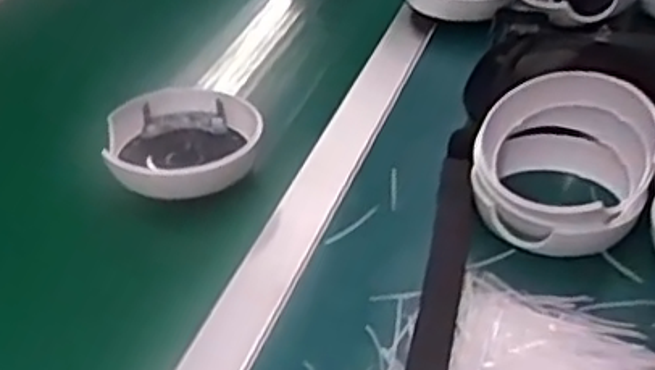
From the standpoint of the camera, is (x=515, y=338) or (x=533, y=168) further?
(x=533, y=168)

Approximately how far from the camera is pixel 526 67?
0.68m

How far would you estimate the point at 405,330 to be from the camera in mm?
566

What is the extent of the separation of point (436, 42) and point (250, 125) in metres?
0.20

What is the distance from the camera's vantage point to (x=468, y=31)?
0.85m

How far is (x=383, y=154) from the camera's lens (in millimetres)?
689

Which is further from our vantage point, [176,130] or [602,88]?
[176,130]

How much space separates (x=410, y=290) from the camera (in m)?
0.59

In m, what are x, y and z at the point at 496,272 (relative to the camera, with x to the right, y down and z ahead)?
(0.110, 0.057, 0.607)

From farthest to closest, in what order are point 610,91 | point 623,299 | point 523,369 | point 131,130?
point 131,130, point 610,91, point 623,299, point 523,369

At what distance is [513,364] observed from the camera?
1.723ft

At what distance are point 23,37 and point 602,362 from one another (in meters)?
0.81

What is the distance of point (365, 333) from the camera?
0.56 meters

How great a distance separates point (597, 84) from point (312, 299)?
252 mm

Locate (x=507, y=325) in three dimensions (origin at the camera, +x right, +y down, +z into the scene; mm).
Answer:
(107, 84, 553)

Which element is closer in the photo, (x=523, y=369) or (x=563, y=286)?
(x=523, y=369)

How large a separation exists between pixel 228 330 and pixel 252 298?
28mm

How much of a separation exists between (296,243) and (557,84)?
0.21 metres

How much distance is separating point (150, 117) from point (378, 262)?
0.22 meters

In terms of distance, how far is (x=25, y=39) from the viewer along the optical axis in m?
1.10

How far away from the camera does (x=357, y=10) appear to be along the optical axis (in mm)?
1167

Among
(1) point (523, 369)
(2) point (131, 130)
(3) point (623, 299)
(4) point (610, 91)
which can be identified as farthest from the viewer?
(2) point (131, 130)

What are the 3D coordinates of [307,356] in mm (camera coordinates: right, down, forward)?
(-12, 100, 542)
